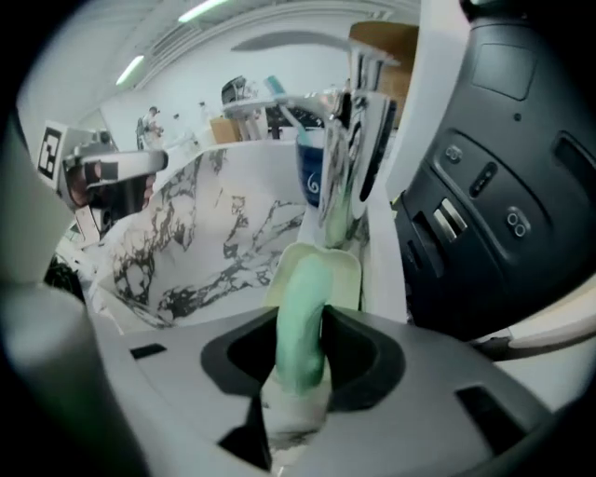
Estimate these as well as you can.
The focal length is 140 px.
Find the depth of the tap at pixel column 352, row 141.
It's about 0.08 meters away.

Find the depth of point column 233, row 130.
It's about 2.25 meters away.

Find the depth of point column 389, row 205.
It's about 0.16 meters away.

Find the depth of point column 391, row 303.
It's about 0.10 meters away.

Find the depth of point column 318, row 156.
It's about 0.14 meters away.

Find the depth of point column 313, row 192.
It's about 0.18 meters away.

